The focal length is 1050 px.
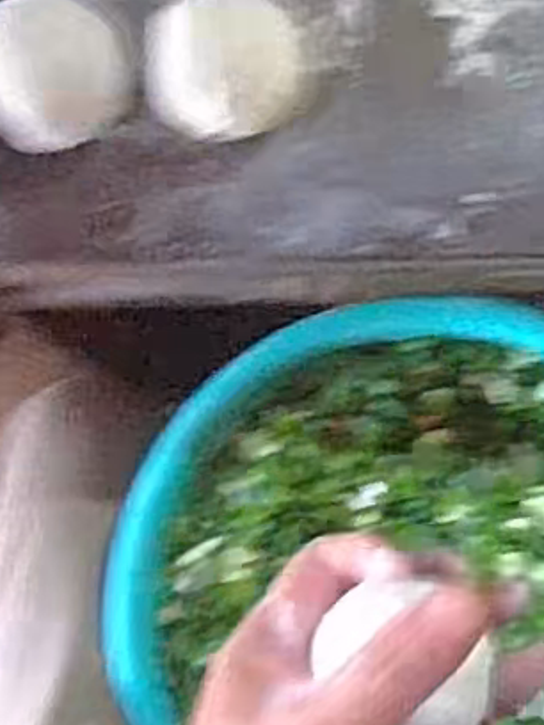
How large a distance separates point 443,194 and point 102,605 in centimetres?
25.7

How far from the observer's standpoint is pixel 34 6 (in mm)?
370

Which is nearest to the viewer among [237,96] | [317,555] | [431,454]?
[317,555]

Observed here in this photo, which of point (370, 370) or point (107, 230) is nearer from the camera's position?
point (107, 230)

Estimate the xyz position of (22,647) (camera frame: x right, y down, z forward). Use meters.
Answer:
(-0.120, 0.138, 0.509)

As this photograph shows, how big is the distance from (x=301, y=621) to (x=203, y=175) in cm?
16.6

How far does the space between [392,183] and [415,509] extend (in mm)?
170

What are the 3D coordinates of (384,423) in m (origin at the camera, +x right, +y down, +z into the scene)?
(0.053, 0.029, 0.492)

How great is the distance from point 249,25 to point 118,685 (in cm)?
29.6

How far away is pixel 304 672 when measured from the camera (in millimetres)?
292

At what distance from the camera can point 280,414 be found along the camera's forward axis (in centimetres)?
49.7

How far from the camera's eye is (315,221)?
1.247 feet

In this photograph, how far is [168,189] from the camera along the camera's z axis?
0.388 m

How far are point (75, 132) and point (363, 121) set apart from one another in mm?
101

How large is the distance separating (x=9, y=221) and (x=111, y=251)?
0.038 m

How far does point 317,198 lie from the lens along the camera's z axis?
1.246ft

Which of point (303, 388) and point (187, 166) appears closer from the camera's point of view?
point (187, 166)

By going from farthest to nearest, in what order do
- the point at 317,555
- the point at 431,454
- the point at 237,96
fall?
the point at 431,454 > the point at 237,96 > the point at 317,555

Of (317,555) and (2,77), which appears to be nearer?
(317,555)

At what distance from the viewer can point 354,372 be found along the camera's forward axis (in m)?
0.496

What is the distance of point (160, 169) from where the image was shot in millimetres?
385

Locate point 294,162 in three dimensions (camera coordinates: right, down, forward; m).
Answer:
(0.008, -0.071, 0.381)

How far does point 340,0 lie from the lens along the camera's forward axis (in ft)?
1.283
